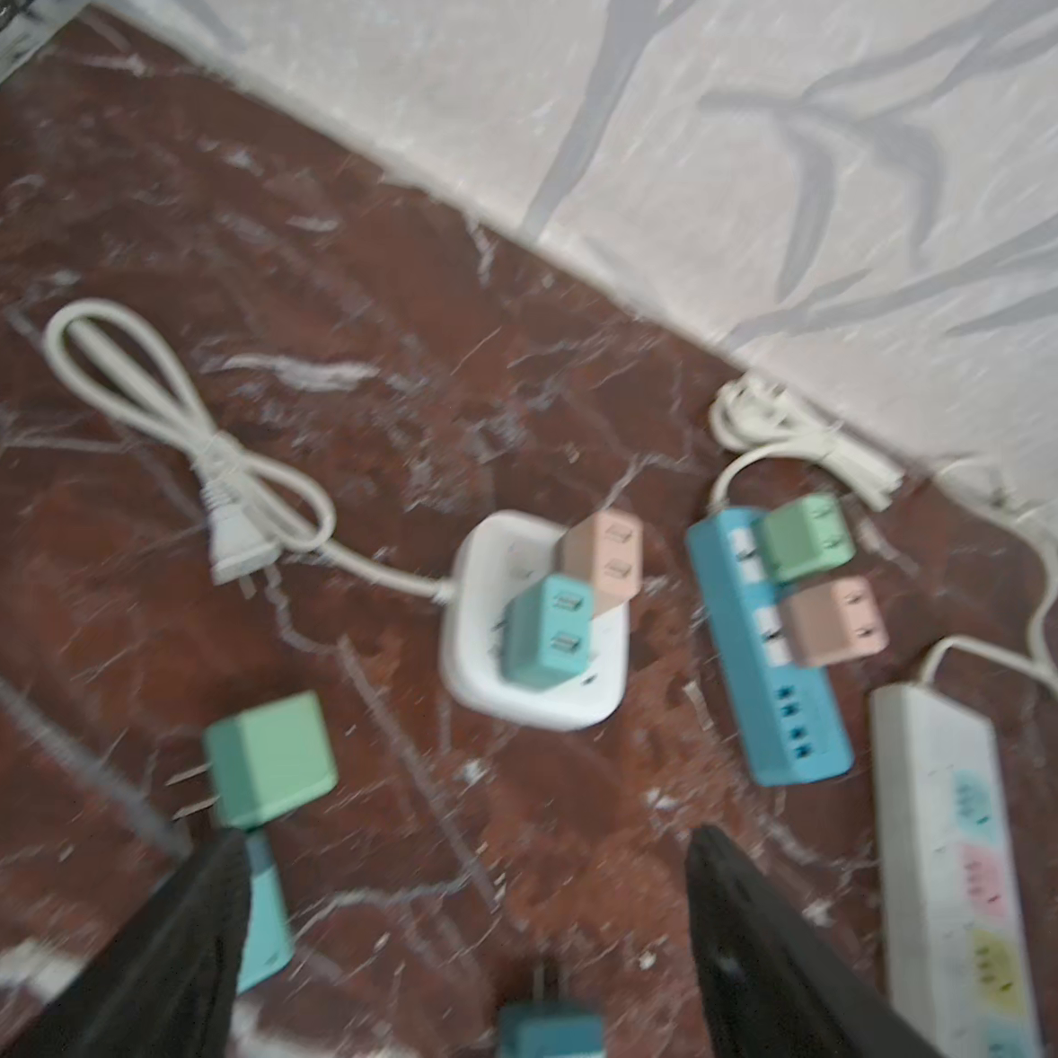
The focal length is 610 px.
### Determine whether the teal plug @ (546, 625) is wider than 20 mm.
Yes

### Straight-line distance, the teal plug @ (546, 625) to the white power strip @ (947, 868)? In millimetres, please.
312 mm

